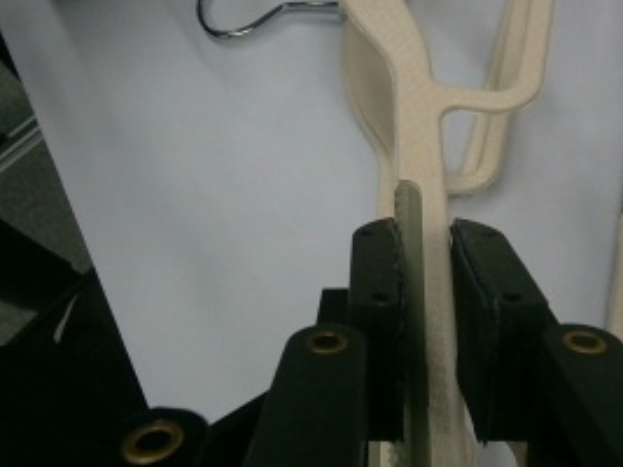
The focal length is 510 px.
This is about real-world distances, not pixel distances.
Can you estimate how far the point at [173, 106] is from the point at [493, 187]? 14.6 centimetres
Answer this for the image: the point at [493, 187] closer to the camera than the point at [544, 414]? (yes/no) no
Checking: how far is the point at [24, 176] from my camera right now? 130.3 centimetres
